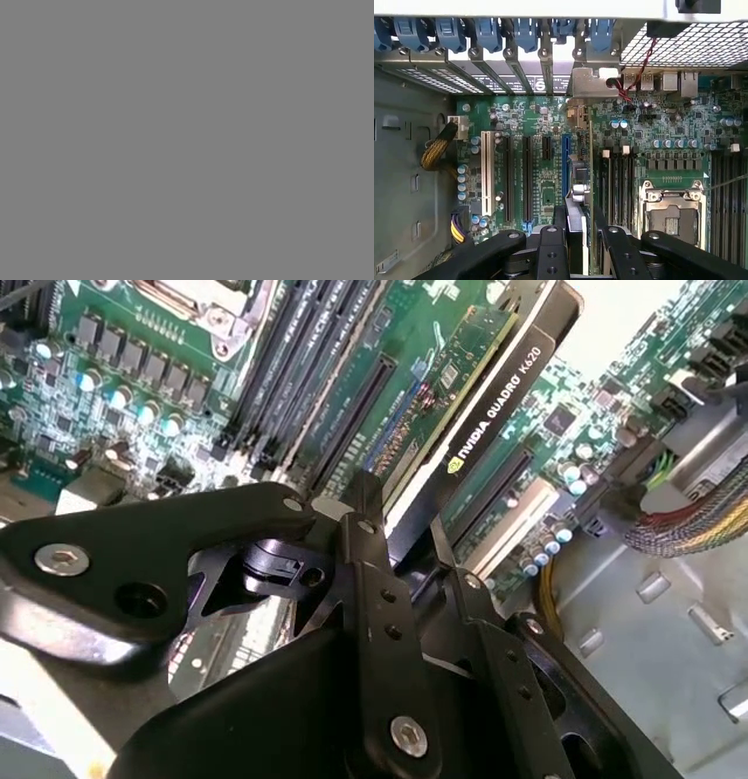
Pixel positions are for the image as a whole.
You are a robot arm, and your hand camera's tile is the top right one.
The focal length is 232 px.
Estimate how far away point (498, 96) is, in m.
0.241
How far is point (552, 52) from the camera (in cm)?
13.5
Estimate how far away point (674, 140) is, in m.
0.247
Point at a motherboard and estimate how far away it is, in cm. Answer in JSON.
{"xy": [543, 145], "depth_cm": 23.6}
